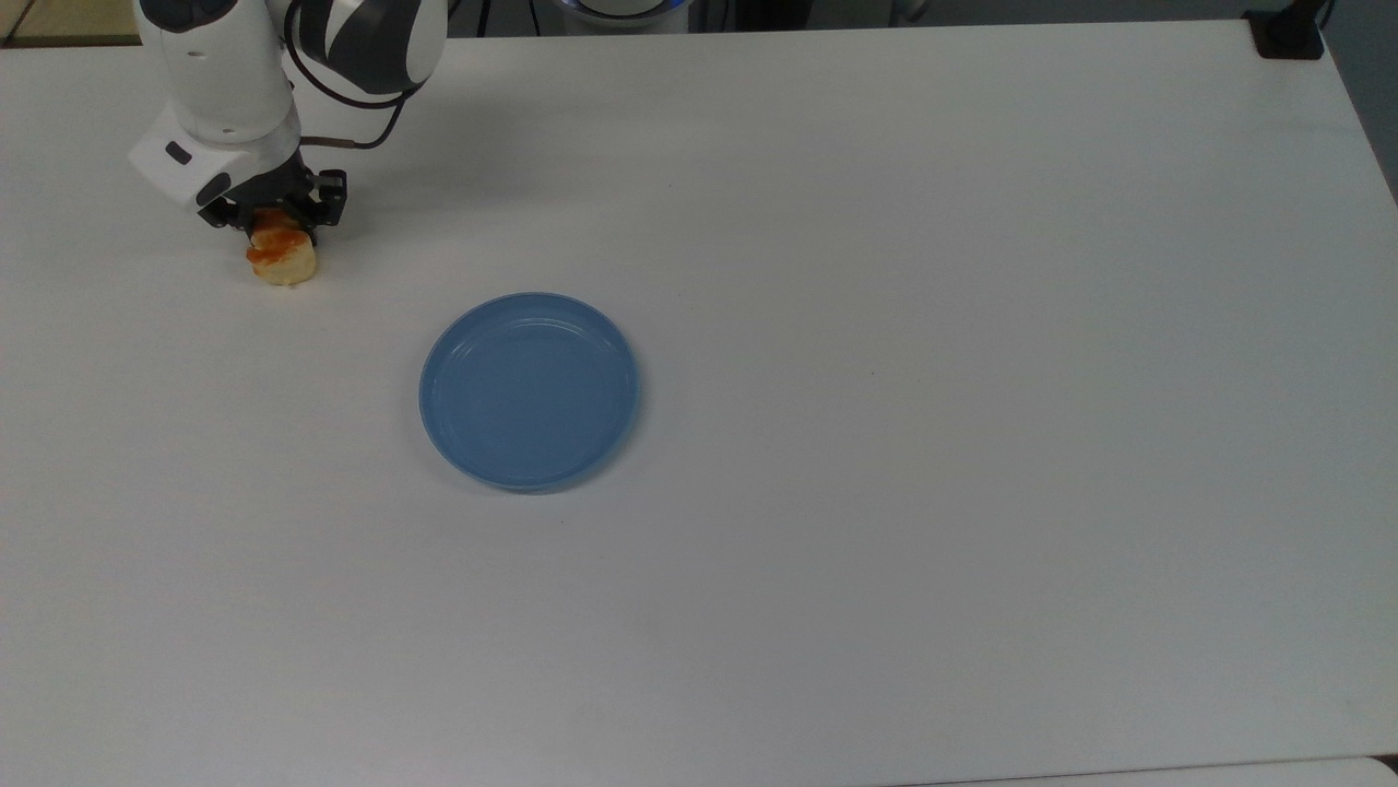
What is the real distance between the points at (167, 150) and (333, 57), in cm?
15.1
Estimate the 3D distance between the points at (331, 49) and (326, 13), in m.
0.026
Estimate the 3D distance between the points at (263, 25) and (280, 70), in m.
0.048
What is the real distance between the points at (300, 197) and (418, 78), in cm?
21.1
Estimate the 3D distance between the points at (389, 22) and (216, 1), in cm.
11.2
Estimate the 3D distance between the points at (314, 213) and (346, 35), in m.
0.262
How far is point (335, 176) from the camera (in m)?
0.889
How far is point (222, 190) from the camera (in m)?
0.768
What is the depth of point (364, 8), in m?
0.696
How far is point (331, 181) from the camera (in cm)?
88.4
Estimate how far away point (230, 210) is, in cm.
90.7
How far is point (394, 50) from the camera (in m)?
0.711
